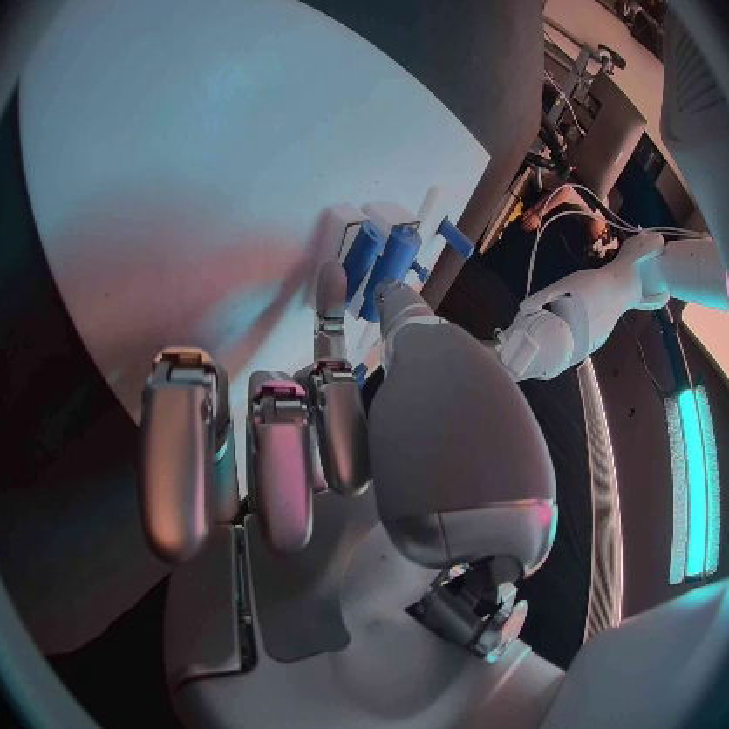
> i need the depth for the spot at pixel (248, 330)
11.3 centimeters or so.
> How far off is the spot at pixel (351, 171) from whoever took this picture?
Depth: 9.8 centimeters.
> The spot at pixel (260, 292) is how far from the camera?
Estimated at 10.4 centimeters.
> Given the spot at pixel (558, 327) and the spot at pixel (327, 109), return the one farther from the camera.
The spot at pixel (558, 327) is deeper.
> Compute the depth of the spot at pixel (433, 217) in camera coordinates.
About 19.8 centimeters.
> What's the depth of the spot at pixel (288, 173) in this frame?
I'd estimate 7.5 centimeters.
